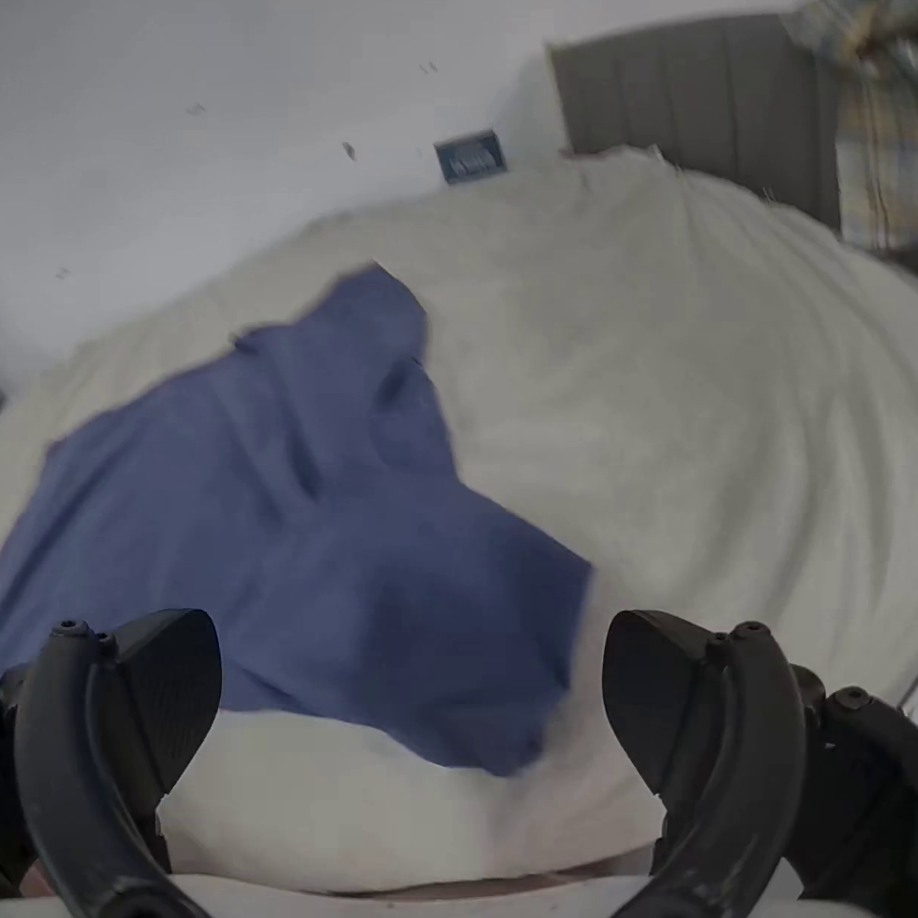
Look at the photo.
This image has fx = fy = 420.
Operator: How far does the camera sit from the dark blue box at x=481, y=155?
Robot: approximately 1019 millimeters
